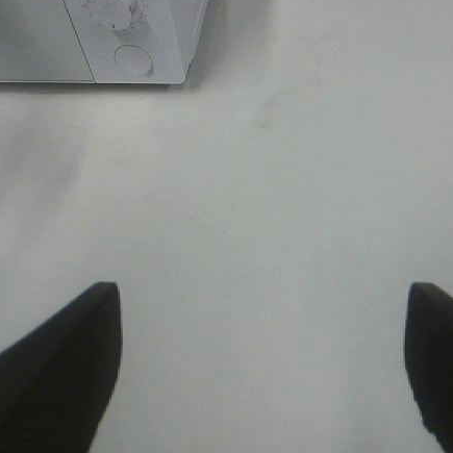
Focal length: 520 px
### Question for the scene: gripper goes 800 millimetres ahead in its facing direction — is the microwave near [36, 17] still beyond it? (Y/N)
N

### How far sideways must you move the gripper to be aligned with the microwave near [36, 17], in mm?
left: 196 millimetres

